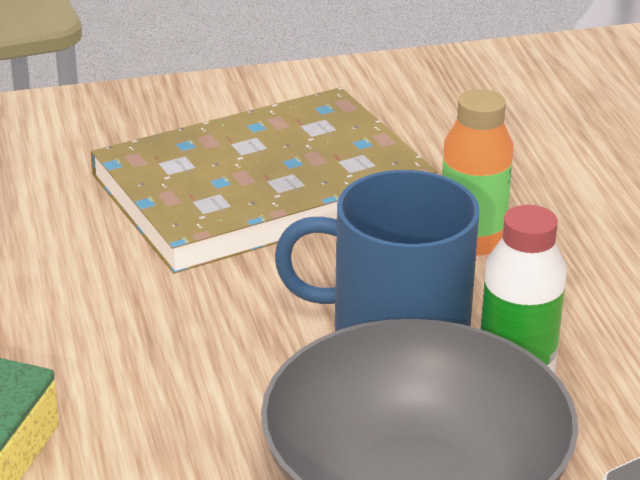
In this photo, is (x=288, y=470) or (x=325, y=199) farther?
(x=325, y=199)

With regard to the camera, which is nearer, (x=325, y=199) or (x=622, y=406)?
(x=622, y=406)

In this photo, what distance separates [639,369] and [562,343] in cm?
5.0

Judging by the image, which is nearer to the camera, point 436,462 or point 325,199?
point 436,462

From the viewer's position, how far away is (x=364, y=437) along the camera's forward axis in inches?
36.62

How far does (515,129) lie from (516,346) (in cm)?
32.9

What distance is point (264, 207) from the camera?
1.10 meters

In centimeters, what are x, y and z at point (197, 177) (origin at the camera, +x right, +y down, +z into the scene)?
(-8.3, -4.2, 112.7)

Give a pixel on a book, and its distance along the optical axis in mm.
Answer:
(246, 175), 1130 mm

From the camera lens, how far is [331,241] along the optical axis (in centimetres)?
110.1

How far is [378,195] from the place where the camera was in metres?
1.01

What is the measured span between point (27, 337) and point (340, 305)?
19.1 cm

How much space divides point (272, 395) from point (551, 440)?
15.2 centimetres

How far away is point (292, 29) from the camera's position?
335.8 cm

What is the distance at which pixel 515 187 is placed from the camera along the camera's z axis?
1.16 m

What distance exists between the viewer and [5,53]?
2.31 meters

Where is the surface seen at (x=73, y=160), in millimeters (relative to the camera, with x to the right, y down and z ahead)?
(-175, -57, 1183)

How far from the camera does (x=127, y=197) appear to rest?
1116 millimetres
